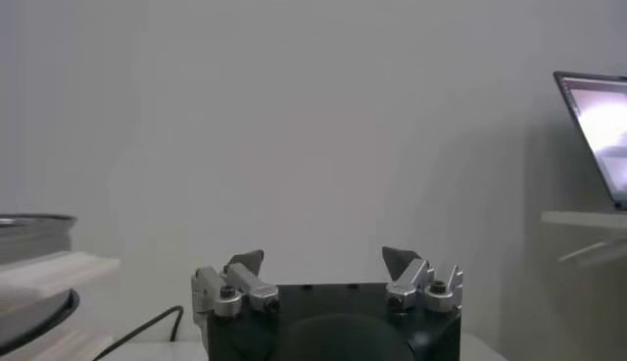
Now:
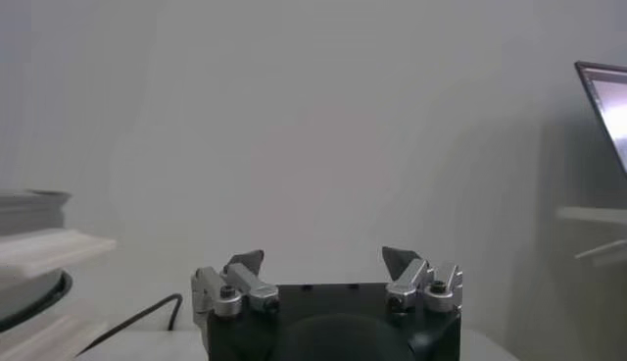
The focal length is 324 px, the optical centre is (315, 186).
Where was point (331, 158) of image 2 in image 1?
[323, 171]
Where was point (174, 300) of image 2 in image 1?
[176, 312]
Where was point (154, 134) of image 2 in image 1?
[153, 153]
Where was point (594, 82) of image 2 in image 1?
[572, 91]
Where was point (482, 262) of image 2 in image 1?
[472, 266]
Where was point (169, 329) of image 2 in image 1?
[172, 339]
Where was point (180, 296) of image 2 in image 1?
[181, 308]
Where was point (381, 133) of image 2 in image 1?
[370, 146]
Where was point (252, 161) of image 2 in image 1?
[247, 176]
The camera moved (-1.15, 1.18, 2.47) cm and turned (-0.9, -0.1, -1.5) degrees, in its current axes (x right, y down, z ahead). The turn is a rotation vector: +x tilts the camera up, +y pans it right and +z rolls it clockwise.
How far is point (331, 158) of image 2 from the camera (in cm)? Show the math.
Same point in image 1: (323, 171)
Lens distortion: small
Corrected for the turn = (323, 171) rotated by (0.9, 0.1, 1.5) degrees = (324, 166)
Disparity in y = 166 - 158 = 8 px, too small to triangulate
Estimated depth ≈ 56.3 cm
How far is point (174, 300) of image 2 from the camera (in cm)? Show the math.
Same point in image 1: (176, 312)
Lens distortion: small
Corrected for the turn = (176, 312) rotated by (0.9, 0.1, 1.5) degrees = (174, 302)
Disparity in y = 302 - 300 = 2 px, too small to triangulate
Estimated depth ≈ 50.1 cm
